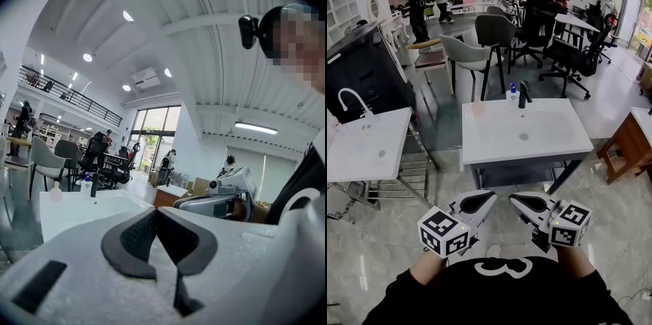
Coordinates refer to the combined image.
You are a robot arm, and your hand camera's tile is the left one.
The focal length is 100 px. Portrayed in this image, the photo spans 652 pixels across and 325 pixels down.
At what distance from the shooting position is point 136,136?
651.0cm

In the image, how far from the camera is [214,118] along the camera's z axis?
2.689 m

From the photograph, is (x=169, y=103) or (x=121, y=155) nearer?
(x=121, y=155)

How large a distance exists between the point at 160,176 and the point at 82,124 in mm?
6268

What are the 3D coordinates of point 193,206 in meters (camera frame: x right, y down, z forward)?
(0.044, 0.062, 0.126)

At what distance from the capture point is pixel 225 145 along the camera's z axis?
3.681 metres

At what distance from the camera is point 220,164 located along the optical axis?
3706mm

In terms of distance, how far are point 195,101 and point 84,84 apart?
710.6cm

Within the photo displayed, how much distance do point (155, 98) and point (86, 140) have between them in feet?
18.663

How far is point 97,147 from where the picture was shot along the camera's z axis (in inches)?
66.53

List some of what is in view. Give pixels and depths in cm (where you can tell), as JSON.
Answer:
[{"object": "pink bottle", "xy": [56, 189]}, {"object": "sink bench", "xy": [80, 209], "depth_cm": 40.0}, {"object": "blue cap", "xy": [87, 178], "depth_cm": 52.4}]

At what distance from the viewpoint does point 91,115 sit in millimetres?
4638

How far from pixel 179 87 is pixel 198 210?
216.0 centimetres

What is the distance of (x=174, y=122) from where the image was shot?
5.197 meters

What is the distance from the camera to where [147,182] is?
401.1 centimetres

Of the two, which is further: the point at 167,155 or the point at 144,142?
the point at 144,142

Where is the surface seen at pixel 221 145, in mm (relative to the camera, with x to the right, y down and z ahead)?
(2524, -711, 3767)

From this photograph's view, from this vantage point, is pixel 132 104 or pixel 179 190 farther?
pixel 132 104
